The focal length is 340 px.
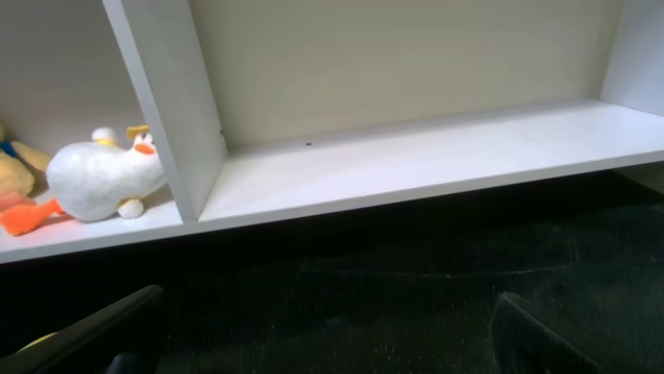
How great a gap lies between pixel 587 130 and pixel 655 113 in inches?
4.80

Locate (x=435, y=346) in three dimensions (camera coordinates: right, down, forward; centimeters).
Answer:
(8.3, 12.3, 26.6)

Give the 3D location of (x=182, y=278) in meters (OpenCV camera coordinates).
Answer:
(-0.164, 0.098, 0.374)

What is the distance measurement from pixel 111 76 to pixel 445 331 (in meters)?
0.459

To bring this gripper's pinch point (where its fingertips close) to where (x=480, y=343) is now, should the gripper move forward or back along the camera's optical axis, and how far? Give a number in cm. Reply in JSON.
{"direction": "forward", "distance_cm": 16.3}

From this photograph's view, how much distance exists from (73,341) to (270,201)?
0.264 metres

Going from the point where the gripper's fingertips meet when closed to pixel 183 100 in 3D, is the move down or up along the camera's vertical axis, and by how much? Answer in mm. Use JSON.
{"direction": "up", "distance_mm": 117}

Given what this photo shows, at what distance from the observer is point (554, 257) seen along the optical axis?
329 mm

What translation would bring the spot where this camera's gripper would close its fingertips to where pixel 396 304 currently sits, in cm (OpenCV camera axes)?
(6.0, 7.3, 20.8)

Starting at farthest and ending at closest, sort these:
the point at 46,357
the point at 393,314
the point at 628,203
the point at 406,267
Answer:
the point at 628,203 → the point at 406,267 → the point at 393,314 → the point at 46,357

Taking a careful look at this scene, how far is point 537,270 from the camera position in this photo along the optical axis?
0.318m

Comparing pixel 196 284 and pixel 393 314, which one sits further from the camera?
pixel 196 284

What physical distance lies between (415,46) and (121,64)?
1.214ft

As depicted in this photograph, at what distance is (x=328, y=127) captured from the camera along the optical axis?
492 millimetres

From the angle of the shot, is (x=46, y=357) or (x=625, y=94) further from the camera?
(x=625, y=94)

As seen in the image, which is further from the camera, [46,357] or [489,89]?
[489,89]

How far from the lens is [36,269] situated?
42.7 cm

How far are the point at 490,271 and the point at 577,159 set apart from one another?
141mm

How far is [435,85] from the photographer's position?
1.585ft

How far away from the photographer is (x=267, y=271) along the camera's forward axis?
369mm

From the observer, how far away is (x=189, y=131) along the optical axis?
0.331 meters

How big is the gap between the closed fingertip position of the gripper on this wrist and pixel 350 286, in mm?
244

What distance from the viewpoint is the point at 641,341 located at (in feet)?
0.809

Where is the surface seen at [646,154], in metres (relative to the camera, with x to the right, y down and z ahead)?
(0.315, -0.036, 0.336)

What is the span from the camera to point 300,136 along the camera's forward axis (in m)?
0.493

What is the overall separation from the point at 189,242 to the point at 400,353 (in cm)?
29.5

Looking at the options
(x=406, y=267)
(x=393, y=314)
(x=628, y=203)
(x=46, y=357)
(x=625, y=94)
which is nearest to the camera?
(x=46, y=357)
